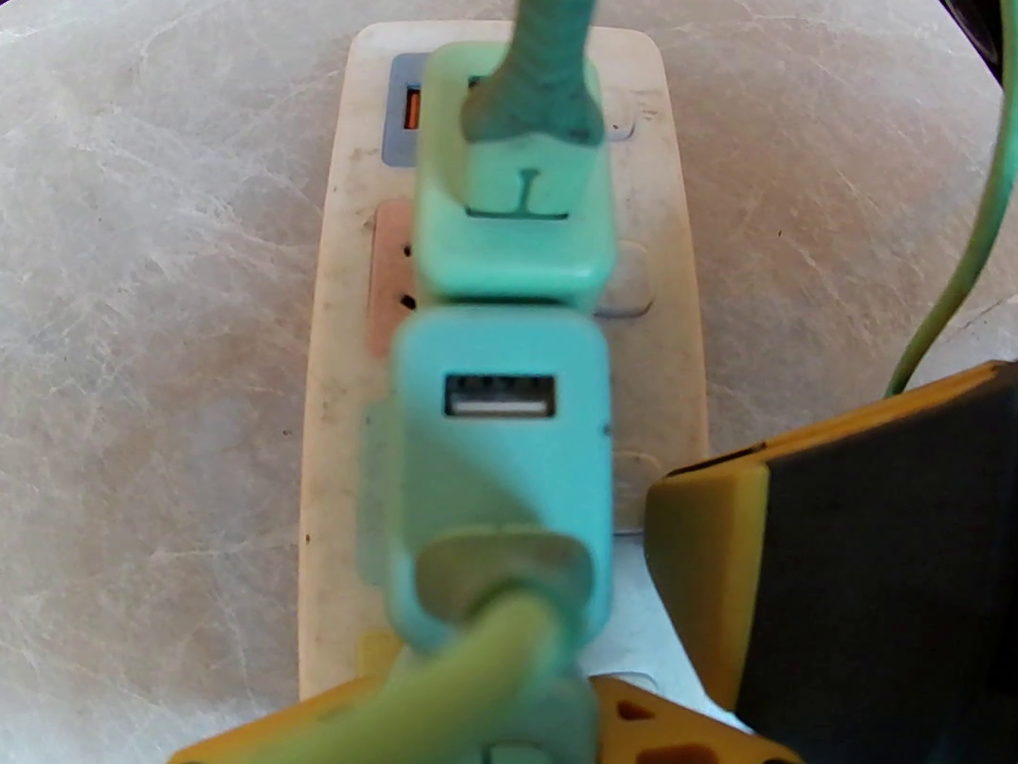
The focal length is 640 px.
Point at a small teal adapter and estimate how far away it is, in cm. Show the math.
Pixel: (499, 407)
Opposite edges: (384, 478), (610, 476)
Size in the image = √((610 - 384)² + (478 - 476)²) = 226 px
Real size ≈ 2.5 cm
Distance from the camera = focal length × real size / size in the image = 640 × 2.5 / 226 = 7.1 cm
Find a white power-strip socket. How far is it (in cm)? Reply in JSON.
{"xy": [364, 275], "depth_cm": 12.2}
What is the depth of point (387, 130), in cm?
12.9
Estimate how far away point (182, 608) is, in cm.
13.7
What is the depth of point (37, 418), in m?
0.15
